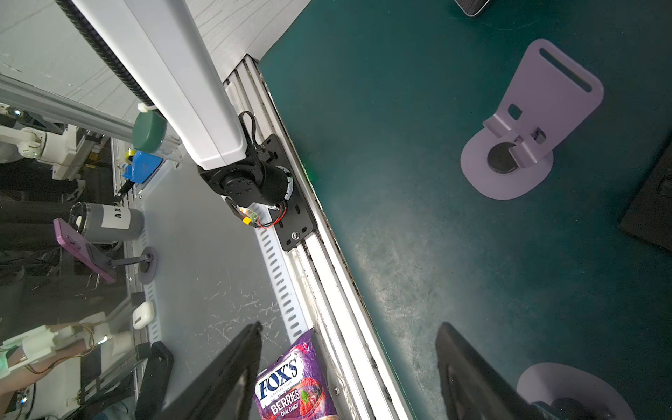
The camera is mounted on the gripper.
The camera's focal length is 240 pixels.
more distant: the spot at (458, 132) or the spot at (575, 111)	the spot at (458, 132)
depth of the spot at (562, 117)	169 millimeters
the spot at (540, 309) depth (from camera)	232 millimeters
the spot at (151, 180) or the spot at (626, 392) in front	the spot at (626, 392)
